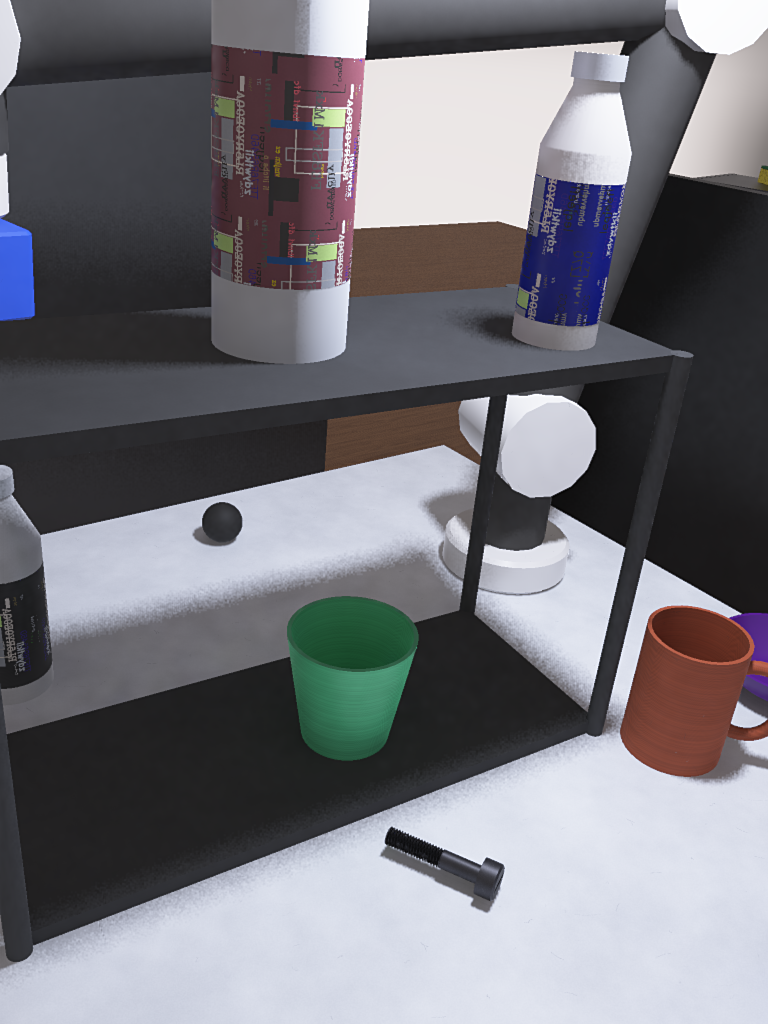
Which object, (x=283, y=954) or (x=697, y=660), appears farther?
(x=697, y=660)

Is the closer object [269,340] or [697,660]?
[269,340]

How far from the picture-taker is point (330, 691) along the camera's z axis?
2.022 feet

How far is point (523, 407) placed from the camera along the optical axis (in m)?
0.817

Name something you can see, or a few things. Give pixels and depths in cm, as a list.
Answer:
- bottle [575, 210]: 53.4 cm
- cup [345, 696]: 61.6 cm

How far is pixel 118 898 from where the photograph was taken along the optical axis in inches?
21.15

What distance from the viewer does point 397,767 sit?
652mm

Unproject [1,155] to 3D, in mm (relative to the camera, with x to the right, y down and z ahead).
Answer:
(-257, -240, 634)

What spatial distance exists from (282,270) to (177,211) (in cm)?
74.4

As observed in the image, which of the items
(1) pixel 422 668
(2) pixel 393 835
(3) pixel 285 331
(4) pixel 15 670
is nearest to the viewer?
(3) pixel 285 331

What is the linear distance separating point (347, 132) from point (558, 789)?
0.452 metres

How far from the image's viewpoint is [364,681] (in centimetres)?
60.9

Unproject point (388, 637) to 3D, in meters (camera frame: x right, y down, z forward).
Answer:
(0.003, 0.090, 0.679)

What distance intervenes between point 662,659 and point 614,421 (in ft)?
1.959

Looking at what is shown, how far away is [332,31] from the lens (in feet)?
1.440

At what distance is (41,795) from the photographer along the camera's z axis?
0.602 meters

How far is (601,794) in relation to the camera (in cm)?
66.1

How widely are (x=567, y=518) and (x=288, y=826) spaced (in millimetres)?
554
